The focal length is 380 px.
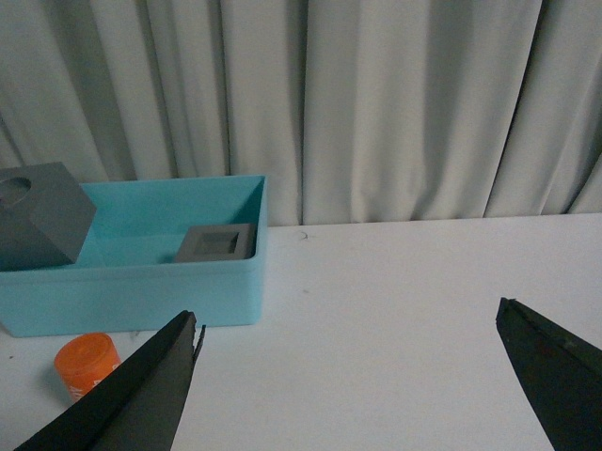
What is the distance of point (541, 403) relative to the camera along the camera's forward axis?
0.085 metres

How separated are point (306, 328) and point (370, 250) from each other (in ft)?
0.622

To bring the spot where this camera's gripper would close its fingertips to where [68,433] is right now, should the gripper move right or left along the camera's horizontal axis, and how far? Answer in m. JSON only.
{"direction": "left", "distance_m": 0.046}

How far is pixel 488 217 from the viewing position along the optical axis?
0.660m

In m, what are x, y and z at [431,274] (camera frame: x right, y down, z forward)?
(0.184, 0.064, 0.530)

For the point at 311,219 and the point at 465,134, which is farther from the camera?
the point at 311,219

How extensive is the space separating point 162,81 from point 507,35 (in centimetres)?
46.9

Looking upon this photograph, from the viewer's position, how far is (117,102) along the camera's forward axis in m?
0.516

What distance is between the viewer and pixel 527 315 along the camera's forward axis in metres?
0.090

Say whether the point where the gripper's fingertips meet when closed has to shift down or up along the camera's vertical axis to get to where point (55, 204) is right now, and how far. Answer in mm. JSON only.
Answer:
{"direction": "up", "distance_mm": 52}

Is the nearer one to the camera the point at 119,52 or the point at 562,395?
the point at 562,395

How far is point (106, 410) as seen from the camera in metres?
0.066

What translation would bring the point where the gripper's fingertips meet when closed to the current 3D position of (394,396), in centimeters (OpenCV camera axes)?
(8.4, 14.2, 26.8)

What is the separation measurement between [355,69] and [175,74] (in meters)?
0.242

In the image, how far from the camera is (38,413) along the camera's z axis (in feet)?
1.190

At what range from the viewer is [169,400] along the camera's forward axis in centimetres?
8.4

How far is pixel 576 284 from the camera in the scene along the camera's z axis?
50.3cm

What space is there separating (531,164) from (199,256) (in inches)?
21.08

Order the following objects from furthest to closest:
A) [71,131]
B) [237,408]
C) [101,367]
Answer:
[71,131]
[237,408]
[101,367]

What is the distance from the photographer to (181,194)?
594 millimetres

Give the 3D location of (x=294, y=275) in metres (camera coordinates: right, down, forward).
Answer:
(-0.009, 0.065, 0.535)

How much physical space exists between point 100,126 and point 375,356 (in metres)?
0.513

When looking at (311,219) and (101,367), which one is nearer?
(101,367)

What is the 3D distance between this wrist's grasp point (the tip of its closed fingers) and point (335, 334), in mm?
357

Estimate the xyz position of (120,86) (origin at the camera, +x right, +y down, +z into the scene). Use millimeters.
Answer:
(-245, -194, 503)

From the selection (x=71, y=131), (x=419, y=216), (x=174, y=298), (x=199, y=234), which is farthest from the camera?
(x=419, y=216)

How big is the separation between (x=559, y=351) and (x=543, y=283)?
512mm
